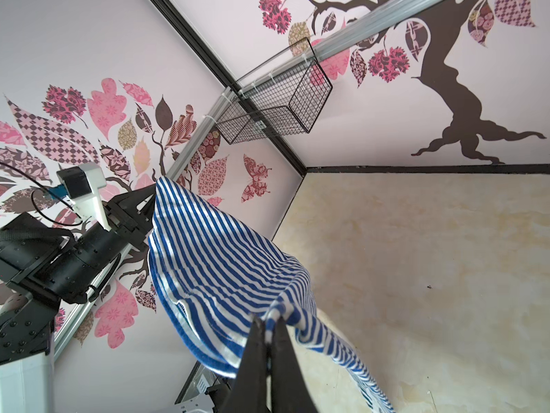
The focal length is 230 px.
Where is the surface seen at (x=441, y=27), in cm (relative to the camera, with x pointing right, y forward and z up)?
(30.9, 42.8, 31.0)

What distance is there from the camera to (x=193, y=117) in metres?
0.756

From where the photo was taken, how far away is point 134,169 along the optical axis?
66.5 cm

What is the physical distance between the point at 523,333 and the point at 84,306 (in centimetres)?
96.0

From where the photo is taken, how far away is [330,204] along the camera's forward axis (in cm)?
85.2

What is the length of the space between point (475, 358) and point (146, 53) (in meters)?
1.020

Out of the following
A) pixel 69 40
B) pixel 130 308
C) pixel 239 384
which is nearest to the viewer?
pixel 239 384

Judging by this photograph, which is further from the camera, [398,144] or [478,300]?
[398,144]

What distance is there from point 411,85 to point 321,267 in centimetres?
51.1

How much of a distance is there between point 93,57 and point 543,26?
3.051 ft

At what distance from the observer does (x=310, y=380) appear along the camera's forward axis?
1.897 ft

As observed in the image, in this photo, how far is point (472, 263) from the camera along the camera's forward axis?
0.501 meters

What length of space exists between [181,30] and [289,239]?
0.737 m

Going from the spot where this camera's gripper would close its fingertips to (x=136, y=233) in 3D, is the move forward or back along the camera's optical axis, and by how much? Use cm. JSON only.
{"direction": "forward", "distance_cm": 27.3}

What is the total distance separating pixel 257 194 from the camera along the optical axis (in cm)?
93.8

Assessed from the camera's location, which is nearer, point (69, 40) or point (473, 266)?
point (473, 266)

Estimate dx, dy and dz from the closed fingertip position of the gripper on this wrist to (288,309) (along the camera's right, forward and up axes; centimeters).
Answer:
(0.7, 0.4, 0.7)

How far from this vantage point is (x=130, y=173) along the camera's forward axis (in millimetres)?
659

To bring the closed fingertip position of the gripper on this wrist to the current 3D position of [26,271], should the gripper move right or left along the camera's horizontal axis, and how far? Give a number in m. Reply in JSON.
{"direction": "left", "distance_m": 0.339}

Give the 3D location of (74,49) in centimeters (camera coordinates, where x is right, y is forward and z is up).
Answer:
(-50.6, 55.9, 36.8)

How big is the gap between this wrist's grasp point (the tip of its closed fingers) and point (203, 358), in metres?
0.037

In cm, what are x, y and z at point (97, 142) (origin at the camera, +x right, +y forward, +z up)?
(-47.6, 60.5, 16.0)

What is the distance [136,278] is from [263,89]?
0.687 metres

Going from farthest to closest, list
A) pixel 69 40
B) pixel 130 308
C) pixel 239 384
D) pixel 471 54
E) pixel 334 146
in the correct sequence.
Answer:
pixel 334 146 → pixel 130 308 → pixel 69 40 → pixel 471 54 → pixel 239 384

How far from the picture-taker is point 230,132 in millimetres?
816

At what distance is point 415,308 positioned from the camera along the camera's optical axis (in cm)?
52.2

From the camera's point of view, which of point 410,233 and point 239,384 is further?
point 410,233
